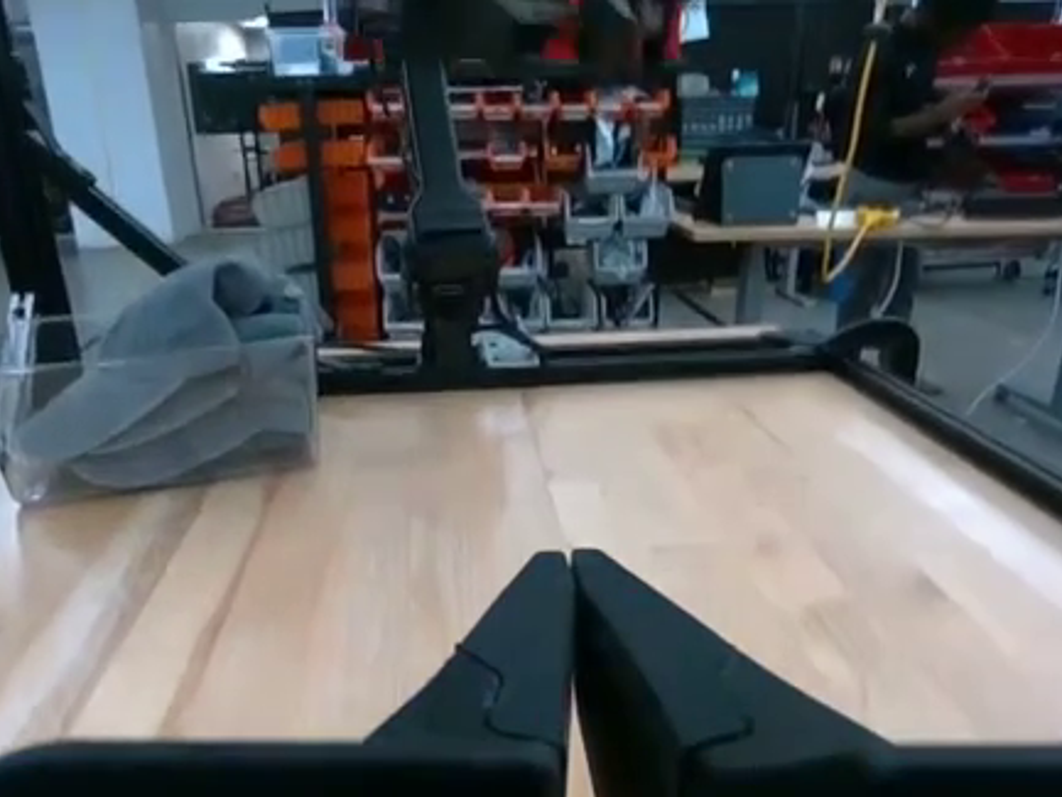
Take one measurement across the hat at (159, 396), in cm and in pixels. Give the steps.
Real span ≈ 13.0 cm
Endpoints: (140, 298), (177, 483)
Apparent span = √((177 − 140)² + (483 − 298)²) = 189 px
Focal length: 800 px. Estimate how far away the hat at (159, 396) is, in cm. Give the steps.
Depth = focal length × real span / apparent span = 800 × 13.0 / 189 = 55.0 cm
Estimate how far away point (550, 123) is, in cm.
209.1
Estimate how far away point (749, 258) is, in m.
2.443
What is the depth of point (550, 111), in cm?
207.6
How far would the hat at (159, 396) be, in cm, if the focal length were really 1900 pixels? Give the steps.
Depth = focal length × real span / apparent span = 1900 × 13.0 / 189 = 130.7 cm
